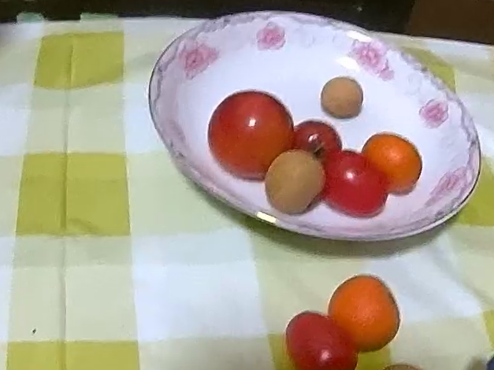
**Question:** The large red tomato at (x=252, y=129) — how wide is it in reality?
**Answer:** Roughly 42 mm

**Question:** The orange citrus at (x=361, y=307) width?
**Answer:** Roughly 33 mm

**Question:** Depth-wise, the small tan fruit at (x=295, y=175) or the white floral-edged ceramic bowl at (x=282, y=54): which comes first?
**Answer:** The small tan fruit

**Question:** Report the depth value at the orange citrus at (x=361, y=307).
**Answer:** Roughly 242 mm

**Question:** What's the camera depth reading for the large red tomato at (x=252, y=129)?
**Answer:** Roughly 278 mm

